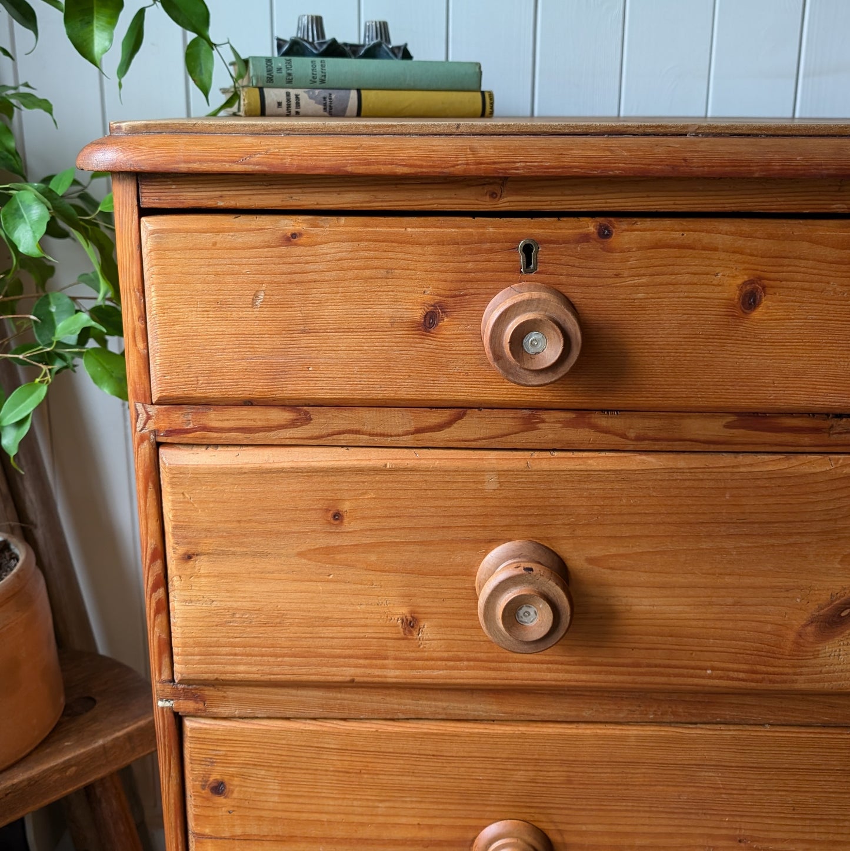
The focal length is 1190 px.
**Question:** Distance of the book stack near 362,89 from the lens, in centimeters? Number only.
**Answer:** 94.4

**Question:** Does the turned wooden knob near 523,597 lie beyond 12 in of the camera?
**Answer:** yes

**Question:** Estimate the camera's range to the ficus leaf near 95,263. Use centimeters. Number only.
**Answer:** 89.6

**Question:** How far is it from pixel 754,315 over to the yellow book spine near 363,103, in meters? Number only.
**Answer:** 0.362

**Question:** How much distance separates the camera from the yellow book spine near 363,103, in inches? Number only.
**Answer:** 36.8

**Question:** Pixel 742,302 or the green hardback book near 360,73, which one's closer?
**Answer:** pixel 742,302

